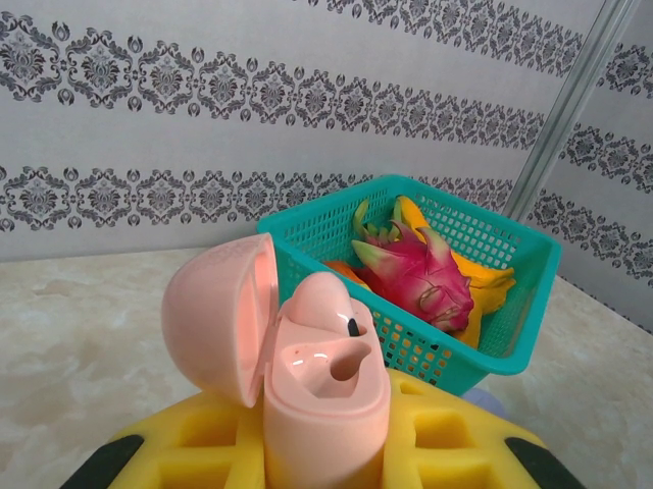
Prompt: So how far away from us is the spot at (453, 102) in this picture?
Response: 62.1 centimetres.

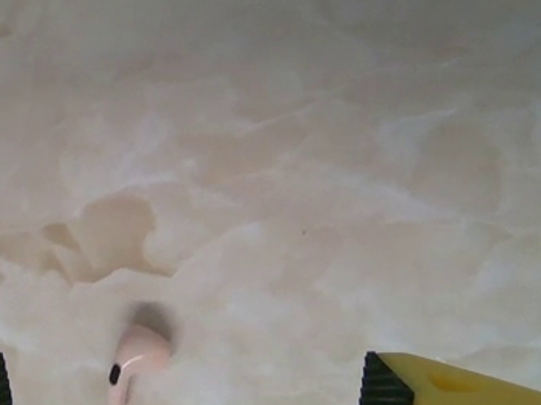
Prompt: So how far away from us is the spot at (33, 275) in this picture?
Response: 19.7 centimetres.

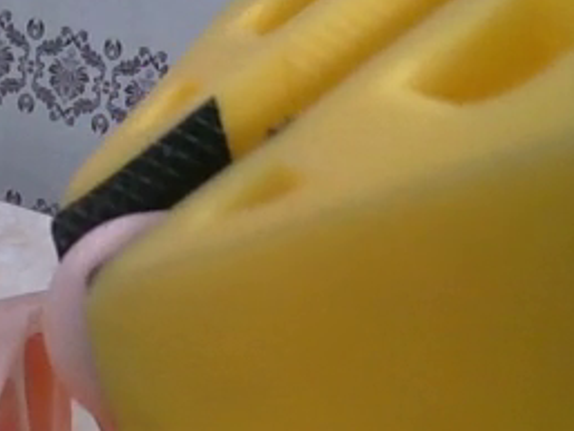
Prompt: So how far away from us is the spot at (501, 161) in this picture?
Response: 3.9 centimetres.

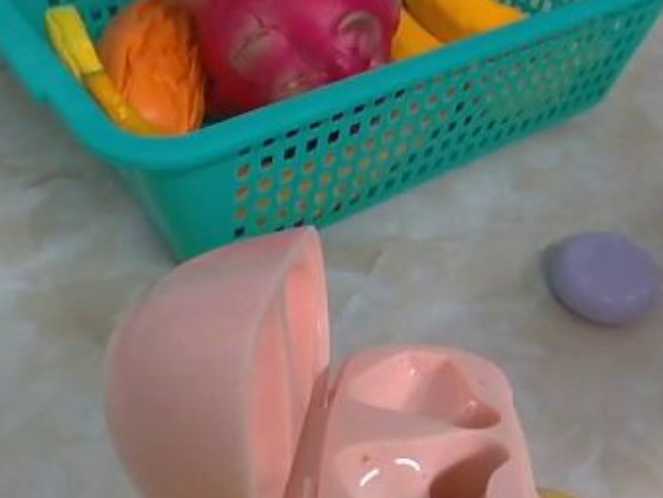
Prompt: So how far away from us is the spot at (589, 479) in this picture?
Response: 29.4 centimetres.

